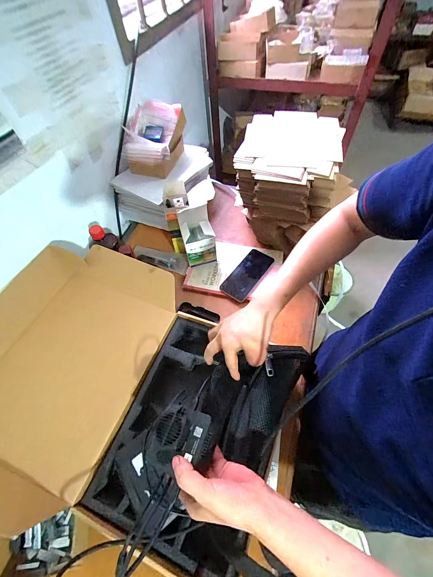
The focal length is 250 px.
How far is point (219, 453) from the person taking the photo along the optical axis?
1.149 feet

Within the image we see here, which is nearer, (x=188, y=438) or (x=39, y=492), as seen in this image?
(x=188, y=438)

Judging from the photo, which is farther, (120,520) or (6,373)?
(6,373)

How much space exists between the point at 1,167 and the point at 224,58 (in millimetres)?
939

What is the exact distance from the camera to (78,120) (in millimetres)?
594

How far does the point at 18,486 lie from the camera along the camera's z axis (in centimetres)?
37.7

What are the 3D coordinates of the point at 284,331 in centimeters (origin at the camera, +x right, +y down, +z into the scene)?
(16.2, 10.3, 60.8)

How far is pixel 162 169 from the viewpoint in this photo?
72.3cm

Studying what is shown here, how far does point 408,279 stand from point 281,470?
0.403 metres

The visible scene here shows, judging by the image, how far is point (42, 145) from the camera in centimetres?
53.5

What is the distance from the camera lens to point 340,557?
25.2 centimetres

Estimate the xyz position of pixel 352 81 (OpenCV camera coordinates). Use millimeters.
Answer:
(497, -759, 932)

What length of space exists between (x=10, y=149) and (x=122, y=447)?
577 mm

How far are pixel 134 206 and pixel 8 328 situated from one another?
1.500 ft

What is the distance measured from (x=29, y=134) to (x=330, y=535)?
2.571 feet

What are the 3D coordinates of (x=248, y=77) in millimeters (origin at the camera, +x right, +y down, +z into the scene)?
(131, -852, 1029)

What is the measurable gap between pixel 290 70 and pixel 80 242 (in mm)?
1015

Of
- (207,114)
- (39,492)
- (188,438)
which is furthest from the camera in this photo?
(207,114)

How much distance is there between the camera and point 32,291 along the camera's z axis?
21.21 inches

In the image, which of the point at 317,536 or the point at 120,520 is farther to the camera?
the point at 120,520

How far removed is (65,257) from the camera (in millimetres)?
542

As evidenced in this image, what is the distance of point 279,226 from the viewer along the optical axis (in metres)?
0.664

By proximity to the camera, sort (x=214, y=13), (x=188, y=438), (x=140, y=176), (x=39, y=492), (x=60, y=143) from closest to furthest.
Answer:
(x=188, y=438) → (x=39, y=492) → (x=60, y=143) → (x=140, y=176) → (x=214, y=13)
